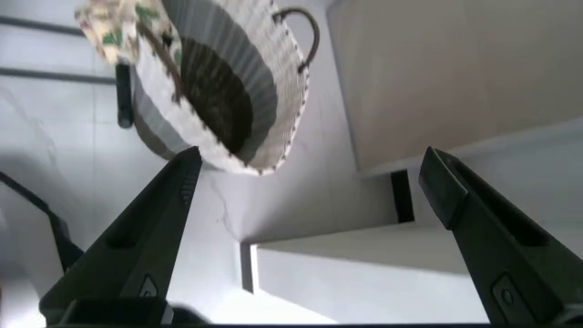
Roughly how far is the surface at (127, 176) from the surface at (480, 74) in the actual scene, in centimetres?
It's about 111.1 centimetres.

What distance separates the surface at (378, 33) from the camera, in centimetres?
118.3 centimetres, roughly.

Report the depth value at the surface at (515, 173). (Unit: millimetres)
Somewhere near 904 millimetres.

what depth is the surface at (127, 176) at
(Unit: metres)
Around 0.846 metres.

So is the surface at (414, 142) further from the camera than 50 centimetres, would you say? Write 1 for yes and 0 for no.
1

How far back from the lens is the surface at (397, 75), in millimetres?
1126 millimetres or so.

